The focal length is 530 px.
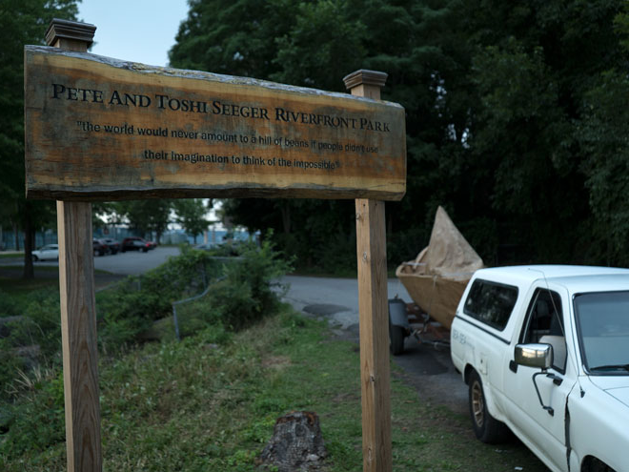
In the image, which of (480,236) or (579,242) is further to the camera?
(480,236)

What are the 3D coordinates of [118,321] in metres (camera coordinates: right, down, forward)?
(-4.04, 1.77, 10.90)

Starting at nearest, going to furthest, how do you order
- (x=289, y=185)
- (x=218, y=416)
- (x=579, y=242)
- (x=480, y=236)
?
(x=289, y=185)
(x=218, y=416)
(x=579, y=242)
(x=480, y=236)

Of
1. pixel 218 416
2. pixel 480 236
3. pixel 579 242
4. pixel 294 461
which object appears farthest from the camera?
pixel 480 236

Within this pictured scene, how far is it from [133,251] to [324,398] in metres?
52.7

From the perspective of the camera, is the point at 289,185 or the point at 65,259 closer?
the point at 65,259

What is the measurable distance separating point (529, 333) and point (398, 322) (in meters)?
4.24

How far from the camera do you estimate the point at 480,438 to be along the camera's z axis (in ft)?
17.4

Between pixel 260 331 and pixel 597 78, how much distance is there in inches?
459

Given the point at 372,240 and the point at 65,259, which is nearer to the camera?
the point at 65,259

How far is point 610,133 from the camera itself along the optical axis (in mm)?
11787

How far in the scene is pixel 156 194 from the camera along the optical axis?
301cm

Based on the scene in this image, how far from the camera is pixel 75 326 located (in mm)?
2779

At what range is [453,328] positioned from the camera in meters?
6.34

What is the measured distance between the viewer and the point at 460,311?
629 centimetres

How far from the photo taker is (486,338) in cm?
524

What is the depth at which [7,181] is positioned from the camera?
18653 mm

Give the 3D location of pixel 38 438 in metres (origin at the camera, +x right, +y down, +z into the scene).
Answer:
(-3.22, 2.36, 6.16)

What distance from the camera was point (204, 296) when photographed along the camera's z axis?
11759 mm

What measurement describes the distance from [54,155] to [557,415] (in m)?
3.53

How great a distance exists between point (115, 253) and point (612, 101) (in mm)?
46526

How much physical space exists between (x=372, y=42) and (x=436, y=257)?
18.0m

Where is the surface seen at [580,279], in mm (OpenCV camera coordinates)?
(2125, 350, 4285)
